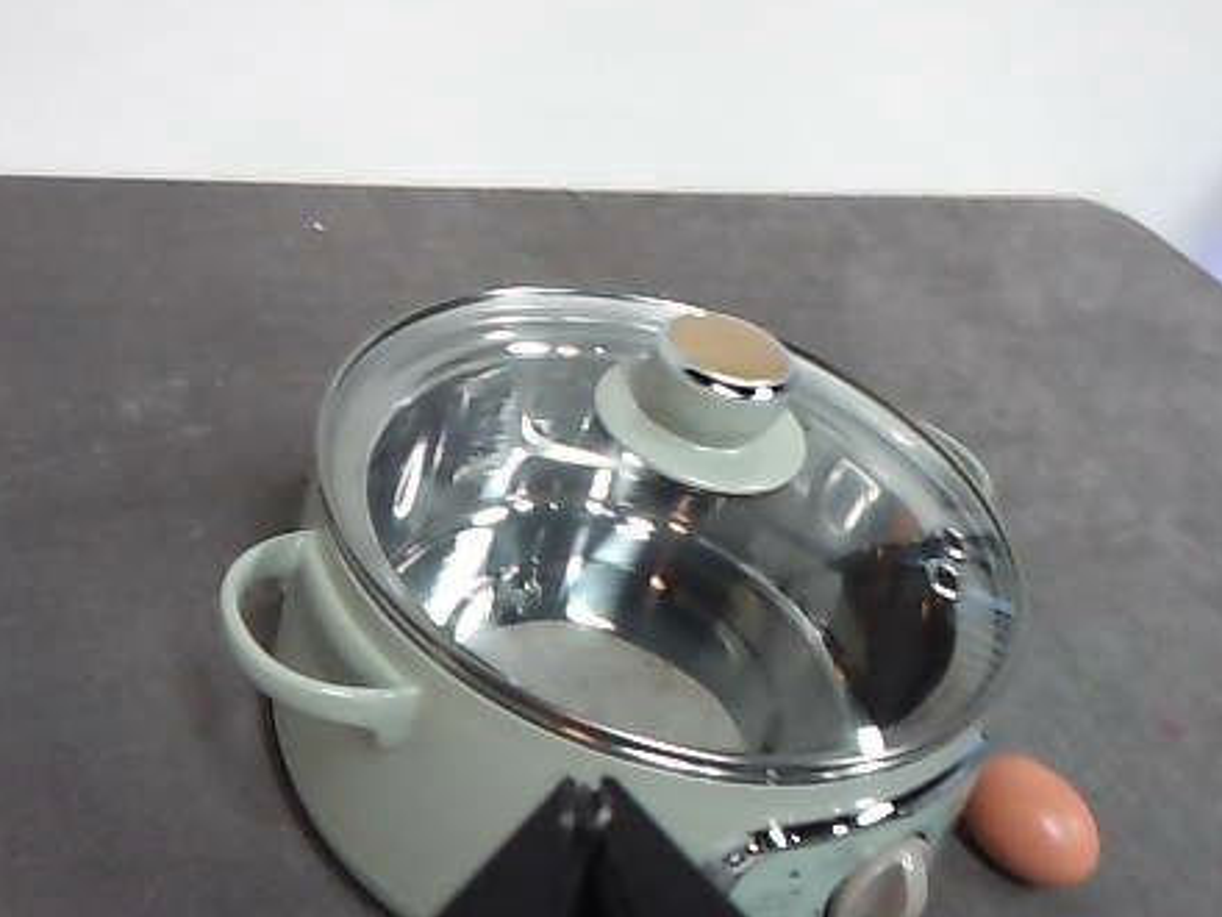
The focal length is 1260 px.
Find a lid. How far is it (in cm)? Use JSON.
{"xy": [656, 529], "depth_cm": 53.5}
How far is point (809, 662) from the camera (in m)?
0.517
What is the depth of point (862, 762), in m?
0.354
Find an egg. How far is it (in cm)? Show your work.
Location: (1026, 815)
Edge pixels: (994, 862), (1071, 785)
Span in pixels = √((1071 - 994)² + (862 - 785)²) = 109 px
Actual span ≈ 4.3 cm
Distance = focal length · actual span / span in pixels = 1260 · 4.3 / 109 = 49.7 cm
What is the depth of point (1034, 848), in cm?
49.9
